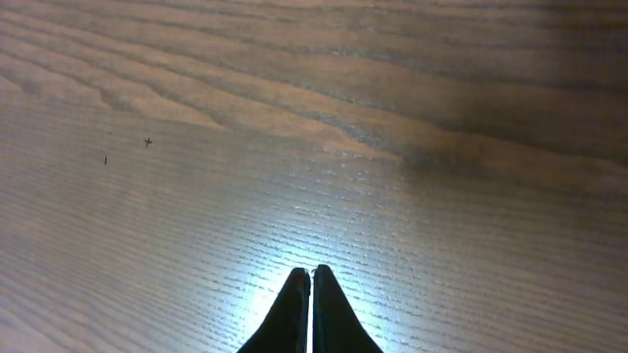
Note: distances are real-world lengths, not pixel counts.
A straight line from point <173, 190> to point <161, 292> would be 6.7 cm long.
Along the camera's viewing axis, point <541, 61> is 14.8 cm out.
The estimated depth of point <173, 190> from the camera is 20.4 cm.
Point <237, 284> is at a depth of 19.0 cm.
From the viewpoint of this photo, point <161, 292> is 20.6 cm away.
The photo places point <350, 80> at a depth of 17.3 cm.
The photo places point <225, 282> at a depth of 19.3 cm.
